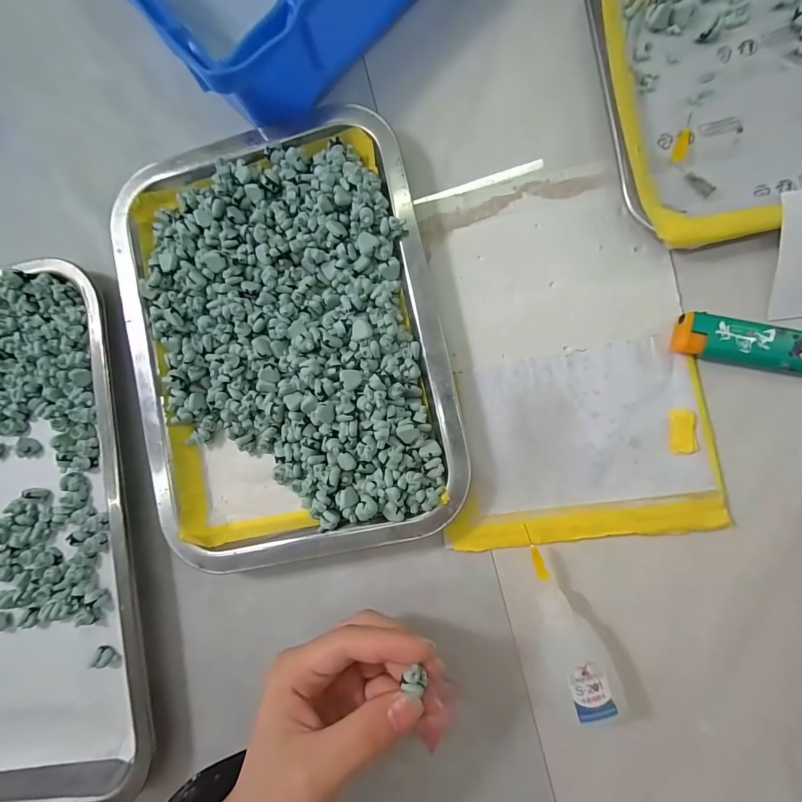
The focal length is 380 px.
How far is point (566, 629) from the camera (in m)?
0.195
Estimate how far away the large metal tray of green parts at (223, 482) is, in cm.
22.9
